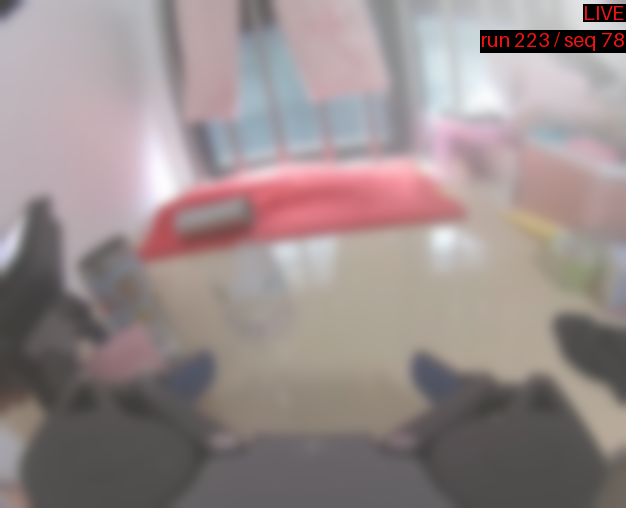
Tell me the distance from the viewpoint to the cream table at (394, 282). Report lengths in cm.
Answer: I'd say 33.3 cm.
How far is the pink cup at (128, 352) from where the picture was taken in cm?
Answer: Its depth is about 18.9 cm.
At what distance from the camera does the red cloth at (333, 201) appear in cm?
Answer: Maybe 55.8 cm.
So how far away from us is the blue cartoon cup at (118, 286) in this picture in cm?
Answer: 27.4 cm, roughly.
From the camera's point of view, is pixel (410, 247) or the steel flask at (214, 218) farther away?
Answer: The more distant is the steel flask at (214, 218).
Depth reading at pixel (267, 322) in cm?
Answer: It's 24.9 cm away.
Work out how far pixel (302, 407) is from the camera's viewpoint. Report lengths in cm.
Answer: I'd estimate 21.4 cm.
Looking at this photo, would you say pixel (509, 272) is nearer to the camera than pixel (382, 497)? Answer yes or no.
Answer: No.
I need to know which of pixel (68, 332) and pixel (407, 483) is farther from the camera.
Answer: Pixel (68, 332), it's more distant.
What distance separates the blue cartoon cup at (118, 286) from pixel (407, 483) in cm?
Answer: Estimated: 32.7 cm.
